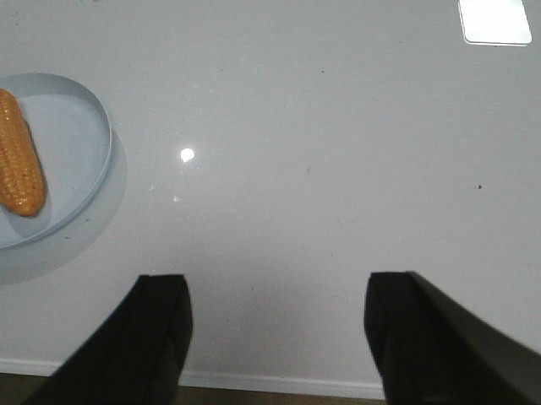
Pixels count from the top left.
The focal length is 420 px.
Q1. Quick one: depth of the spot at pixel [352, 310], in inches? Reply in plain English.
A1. In camera coordinates, the spot at pixel [352, 310] has a depth of 12.8 inches.

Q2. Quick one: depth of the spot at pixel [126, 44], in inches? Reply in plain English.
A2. In camera coordinates, the spot at pixel [126, 44] has a depth of 17.9 inches.

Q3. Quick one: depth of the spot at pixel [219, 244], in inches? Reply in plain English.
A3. In camera coordinates, the spot at pixel [219, 244] has a depth of 13.8 inches.

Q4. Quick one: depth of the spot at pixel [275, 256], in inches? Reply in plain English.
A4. In camera coordinates, the spot at pixel [275, 256] has a depth of 13.6 inches.

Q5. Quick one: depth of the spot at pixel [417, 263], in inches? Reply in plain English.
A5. In camera coordinates, the spot at pixel [417, 263] has a depth of 13.3 inches.

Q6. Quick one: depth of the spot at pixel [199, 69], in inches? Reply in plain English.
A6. In camera coordinates, the spot at pixel [199, 69] has a depth of 17.1 inches.

